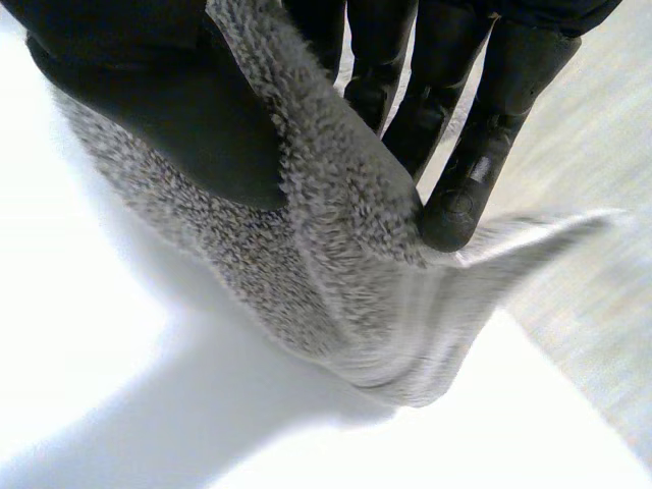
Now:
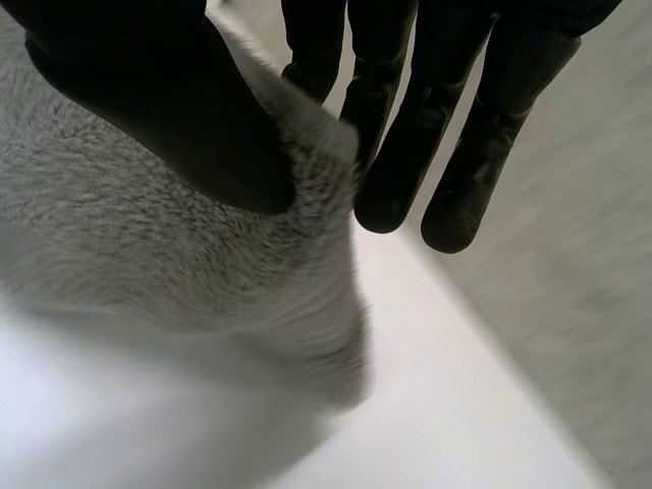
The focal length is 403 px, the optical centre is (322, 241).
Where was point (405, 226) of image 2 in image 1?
hidden
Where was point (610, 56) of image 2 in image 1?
[599, 28]
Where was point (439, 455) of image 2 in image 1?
out of view
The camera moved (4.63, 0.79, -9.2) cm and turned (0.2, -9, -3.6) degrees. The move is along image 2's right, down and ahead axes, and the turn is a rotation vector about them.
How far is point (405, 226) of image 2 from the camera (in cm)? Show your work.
Same point in image 1: hidden, so can't triangulate
Depth by eye ≈ 69.0 cm
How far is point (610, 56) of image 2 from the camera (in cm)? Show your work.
Same point in image 1: (599, 28)
Lens distortion: small
Without the rotation = (599, 28) rotated by (-0.2, 9, 3.6) degrees = (719, 23)
Parallax in x = 719 - 610 = 109 px
Pixels from centre = 719 - 322 = 397 px
Depth = (focal length · move right - pixels from centre · move ahead) / parallax = (403 · 4.63 - 397 · (-9.2)) / 109 = (1865.89 - (-3652.4)) / 109 = 5518.29 / 109 = 50.6 cm
